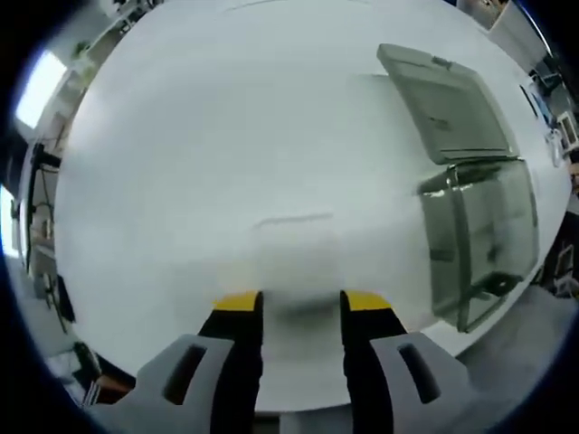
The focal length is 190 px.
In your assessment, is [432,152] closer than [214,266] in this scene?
Yes

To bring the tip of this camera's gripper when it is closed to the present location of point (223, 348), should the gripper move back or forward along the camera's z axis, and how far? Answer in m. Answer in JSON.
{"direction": "back", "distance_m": 0.071}

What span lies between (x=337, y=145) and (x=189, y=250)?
0.461ft

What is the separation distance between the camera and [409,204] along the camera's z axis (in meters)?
0.131

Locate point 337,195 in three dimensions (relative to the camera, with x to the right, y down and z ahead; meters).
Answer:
(0.028, -0.010, 0.133)

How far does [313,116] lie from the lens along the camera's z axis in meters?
0.142

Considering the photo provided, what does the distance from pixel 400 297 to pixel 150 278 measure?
213 millimetres

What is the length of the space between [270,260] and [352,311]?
2.67 inches

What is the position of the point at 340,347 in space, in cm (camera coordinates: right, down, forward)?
(3.3, 10.6, 11.8)

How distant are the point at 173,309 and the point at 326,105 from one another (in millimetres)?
220

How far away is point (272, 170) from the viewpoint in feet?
0.450

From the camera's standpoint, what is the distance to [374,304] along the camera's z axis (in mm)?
83

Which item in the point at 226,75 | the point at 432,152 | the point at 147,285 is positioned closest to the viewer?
the point at 432,152

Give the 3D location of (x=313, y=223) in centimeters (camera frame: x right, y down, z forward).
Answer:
(1.1, 0.9, 13.1)

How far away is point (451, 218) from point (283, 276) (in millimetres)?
119

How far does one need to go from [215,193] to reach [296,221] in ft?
0.212

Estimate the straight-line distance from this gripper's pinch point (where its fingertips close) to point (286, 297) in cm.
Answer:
1.3

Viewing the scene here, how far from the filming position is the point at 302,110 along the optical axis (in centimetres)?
14.3

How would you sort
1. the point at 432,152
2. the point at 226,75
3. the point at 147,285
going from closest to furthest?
the point at 432,152 < the point at 147,285 < the point at 226,75

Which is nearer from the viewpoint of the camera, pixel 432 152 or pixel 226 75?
pixel 432 152

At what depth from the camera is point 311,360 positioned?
117mm

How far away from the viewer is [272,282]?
127mm

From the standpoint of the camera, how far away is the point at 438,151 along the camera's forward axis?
0.096 m

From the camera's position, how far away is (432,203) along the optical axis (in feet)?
0.379

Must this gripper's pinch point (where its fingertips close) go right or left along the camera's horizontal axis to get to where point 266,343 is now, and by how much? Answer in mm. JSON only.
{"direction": "left", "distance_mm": 22}

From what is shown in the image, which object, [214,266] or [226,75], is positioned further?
[226,75]

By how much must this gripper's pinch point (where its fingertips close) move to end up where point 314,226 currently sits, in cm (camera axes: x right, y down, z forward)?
(1.4, -3.9, 0.7)
